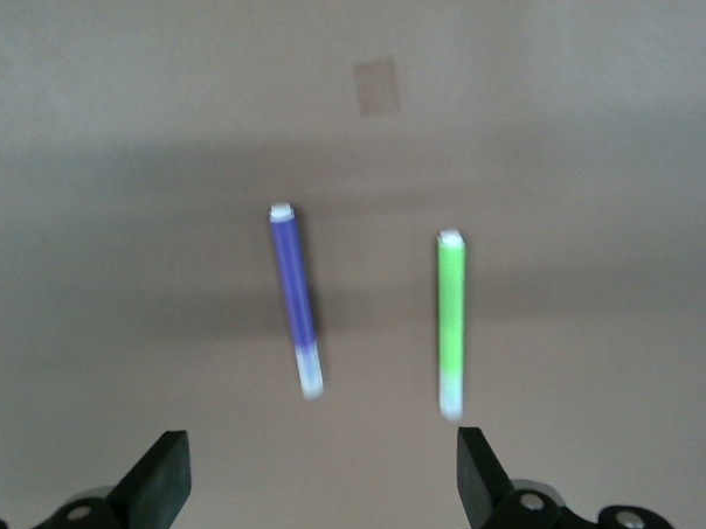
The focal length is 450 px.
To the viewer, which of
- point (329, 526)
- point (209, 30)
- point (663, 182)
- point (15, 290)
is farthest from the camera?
point (329, 526)

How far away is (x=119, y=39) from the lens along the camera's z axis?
0.26 metres

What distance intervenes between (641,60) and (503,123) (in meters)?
0.08

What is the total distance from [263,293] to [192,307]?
5.1 centimetres

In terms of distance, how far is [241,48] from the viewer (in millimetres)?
257

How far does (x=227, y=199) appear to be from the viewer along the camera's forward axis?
28.6cm

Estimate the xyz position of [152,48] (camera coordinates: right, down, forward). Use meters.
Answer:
(-0.114, -0.123, 0.257)

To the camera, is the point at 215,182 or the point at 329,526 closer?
the point at 215,182

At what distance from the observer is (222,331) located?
1.037ft

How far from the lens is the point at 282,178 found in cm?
28.0

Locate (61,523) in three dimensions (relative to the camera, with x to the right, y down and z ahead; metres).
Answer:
(-0.065, 0.058, 0.100)

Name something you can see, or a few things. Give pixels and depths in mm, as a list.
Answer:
- green pen [450,320]: 302 mm
- purple pen [295,298]: 299 mm

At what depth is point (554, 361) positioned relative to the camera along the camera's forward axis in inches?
12.55

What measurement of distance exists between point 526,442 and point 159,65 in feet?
1.18

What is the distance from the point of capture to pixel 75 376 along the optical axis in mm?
331

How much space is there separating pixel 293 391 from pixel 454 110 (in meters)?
0.22

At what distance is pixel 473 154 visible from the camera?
0.897ft

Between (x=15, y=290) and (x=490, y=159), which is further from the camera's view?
(x=15, y=290)
